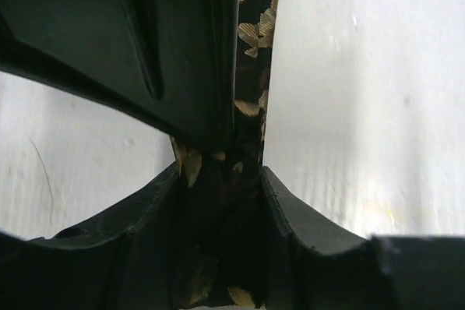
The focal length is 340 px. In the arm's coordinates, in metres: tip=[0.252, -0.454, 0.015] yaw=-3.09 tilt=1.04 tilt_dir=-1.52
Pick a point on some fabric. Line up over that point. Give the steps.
Fabric: pixel (217, 245)
Going straight down, the gripper lands at: (221, 171)
Offset right in the image ~ 0.000 m
Offset up in the image ~ -0.028 m
Image right, in the arm's axes = (cos(yaw), sin(yaw)) = (cos(-3.09), sin(-3.09)) = (-0.999, -0.052)
Image up, in the arm's axes = (-sin(yaw), cos(yaw)) = (0.052, -0.999)
Move = offset right * image right + offset up * image up = 0.000 * (-0.999, -0.052) + (-0.028) * (0.052, -0.999) = (-0.001, 0.028) m
Target = tip + move = (0.252, -0.454) + (-0.001, 0.028) = (0.251, -0.426) m
Distance to move = sqrt((-0.001)**2 + 0.028**2) = 0.028 m
Lined up before the move (within 0.02 m)? 0.028 >= 0.02, so no
